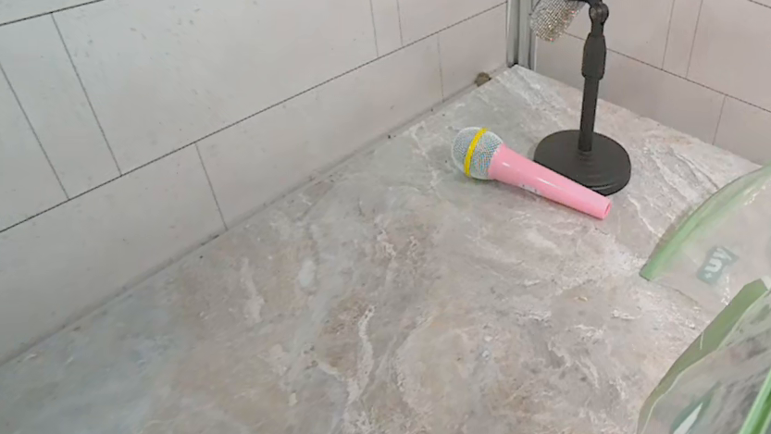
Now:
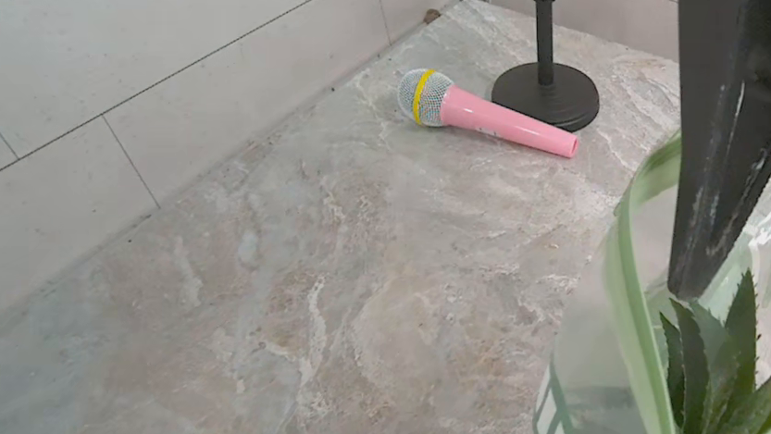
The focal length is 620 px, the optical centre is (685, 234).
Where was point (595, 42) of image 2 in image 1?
[630, 116]
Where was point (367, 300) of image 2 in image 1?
[411, 331]
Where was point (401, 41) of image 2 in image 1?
[453, 99]
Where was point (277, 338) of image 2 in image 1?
[328, 358]
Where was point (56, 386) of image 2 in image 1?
[128, 382]
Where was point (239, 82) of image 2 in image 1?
[311, 124]
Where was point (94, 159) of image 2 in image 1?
[182, 181]
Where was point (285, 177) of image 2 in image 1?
[343, 212]
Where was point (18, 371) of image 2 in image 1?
[94, 365]
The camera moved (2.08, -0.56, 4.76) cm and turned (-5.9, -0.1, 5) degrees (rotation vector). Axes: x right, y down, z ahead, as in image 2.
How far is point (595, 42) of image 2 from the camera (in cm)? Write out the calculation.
In image 1: (630, 116)
Lens distortion: small, but non-square pixels can throw off triangulation
Depth: about 77.2 cm
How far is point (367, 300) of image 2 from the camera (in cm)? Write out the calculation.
In image 1: (411, 331)
Lens distortion: small
With the camera's turn undone = (411, 331) rotated by (5.9, 0.1, -5) degrees = (422, 289)
Shift in x = 422 - 367 = 55 px
Pixels from centre = 422 - 685 = -263 px
Depth = (focal length * move right - pixels from centre * move ahead) / shift = (620 * 2.08 - (-263) * 4.76) / 55 = (1289.6 - (-1251.88)) / 55 = 2541.48 / 55 = 46.2 cm
